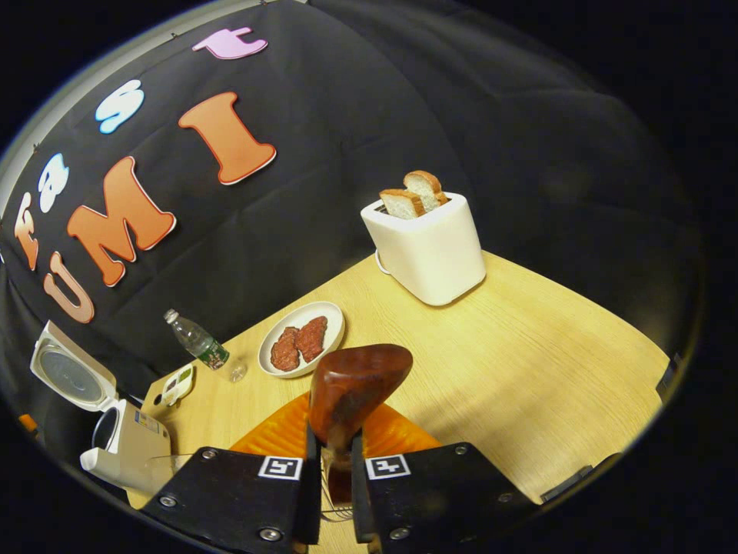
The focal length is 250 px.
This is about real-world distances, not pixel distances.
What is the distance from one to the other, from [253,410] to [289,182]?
1.833ft

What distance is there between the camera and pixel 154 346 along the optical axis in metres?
0.539

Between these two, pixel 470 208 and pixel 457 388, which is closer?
pixel 457 388

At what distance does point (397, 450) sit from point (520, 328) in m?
0.255

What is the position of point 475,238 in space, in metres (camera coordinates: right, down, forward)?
(0.149, -0.060, 0.317)

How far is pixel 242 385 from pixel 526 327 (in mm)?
499

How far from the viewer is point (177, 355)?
584mm

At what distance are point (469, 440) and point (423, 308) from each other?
0.785 feet

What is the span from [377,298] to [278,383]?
9.97 inches

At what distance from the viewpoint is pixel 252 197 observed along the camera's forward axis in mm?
514

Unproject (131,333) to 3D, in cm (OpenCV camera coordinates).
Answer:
(-74.9, 20.6, 48.7)

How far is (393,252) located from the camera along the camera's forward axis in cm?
37.5

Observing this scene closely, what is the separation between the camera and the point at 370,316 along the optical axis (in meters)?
0.426

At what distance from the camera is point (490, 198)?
24.68 inches

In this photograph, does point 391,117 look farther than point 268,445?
Yes

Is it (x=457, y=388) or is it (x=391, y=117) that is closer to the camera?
(x=457, y=388)

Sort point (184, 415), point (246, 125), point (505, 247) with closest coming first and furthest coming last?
point (184, 415)
point (246, 125)
point (505, 247)

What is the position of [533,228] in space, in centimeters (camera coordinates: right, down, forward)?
(46.7, -15.1, 56.4)

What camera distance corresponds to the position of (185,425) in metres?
0.327

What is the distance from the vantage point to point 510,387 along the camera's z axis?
0.203 meters

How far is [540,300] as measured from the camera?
275 mm

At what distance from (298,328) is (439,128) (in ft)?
2.381

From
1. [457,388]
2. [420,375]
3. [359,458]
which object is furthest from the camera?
[420,375]
